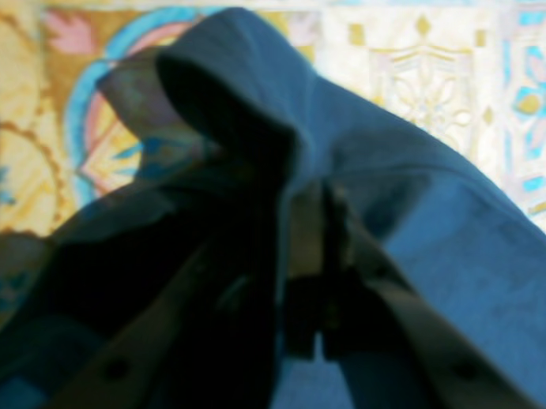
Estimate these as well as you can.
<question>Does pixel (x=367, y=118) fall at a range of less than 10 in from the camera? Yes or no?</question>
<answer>Yes.</answer>
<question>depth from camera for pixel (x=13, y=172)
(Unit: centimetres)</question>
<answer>Approx. 11.7 cm.</answer>
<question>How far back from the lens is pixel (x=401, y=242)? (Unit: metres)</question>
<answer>Approx. 0.158 m.</answer>
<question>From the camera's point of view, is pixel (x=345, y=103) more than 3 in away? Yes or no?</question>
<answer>Yes.</answer>
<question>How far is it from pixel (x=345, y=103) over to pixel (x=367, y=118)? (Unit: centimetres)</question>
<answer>Approx. 1.0 cm.</answer>
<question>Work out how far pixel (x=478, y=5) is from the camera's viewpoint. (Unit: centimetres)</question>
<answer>Approx. 18.3 cm.</answer>
